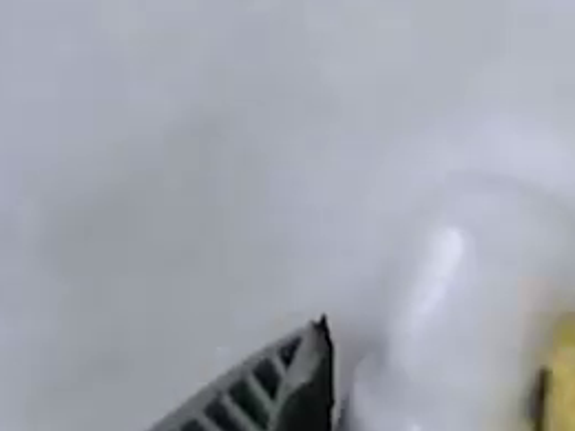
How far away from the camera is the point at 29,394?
15.5cm

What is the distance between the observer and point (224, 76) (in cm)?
12.7

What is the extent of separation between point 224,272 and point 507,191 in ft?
0.133

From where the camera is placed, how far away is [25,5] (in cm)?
12.7

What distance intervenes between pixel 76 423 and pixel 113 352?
0.050ft

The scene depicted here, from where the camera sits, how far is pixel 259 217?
5.32 inches

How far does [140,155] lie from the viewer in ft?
0.438

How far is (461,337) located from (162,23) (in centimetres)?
5.3

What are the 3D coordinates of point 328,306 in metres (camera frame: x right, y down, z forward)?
(0.006, 0.013, 0.139)

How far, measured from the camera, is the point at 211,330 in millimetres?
144

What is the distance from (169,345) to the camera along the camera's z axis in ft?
0.480

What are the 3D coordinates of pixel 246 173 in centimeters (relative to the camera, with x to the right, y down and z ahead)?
(-0.5, -0.6, 13.3)

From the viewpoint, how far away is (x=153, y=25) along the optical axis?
0.412 ft

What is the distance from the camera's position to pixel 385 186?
0.426 ft

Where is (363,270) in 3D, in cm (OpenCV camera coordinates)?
(1.0, 0.8, 13.5)

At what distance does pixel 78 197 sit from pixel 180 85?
0.022m
